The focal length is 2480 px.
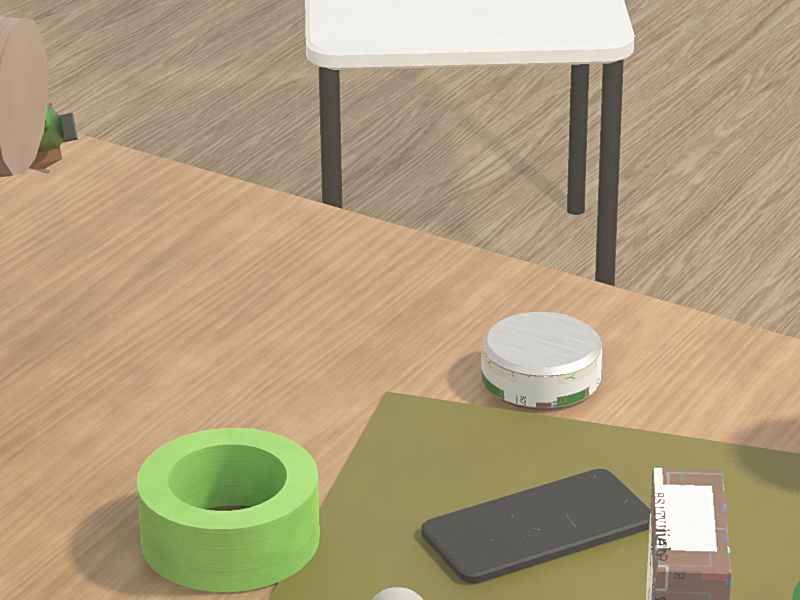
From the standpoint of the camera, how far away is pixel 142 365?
1.794 metres

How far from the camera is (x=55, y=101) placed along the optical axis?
4217mm

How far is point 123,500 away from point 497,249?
214.3 centimetres

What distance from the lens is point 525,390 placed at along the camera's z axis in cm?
172.6

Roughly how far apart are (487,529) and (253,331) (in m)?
0.316

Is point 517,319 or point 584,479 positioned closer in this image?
point 584,479

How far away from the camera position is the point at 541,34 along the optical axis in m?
3.313

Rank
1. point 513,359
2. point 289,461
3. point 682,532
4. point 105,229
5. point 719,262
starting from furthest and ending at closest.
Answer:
point 719,262 → point 105,229 → point 513,359 → point 289,461 → point 682,532

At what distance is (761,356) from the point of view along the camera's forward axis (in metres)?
1.797

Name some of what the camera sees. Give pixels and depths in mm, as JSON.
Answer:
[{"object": "can", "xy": [541, 360], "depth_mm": 1728}]

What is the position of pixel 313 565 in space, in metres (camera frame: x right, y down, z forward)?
(-0.055, 0.169, 1.577)

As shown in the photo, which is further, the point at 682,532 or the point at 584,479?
the point at 584,479

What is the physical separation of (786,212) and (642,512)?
2.297 m

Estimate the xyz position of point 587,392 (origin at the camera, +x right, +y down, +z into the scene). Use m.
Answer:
(0.132, 0.065, 1.741)

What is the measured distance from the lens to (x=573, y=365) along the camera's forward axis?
1724 millimetres

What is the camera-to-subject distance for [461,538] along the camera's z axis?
1.587 metres

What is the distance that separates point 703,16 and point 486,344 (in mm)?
2854

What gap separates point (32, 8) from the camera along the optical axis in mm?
4564
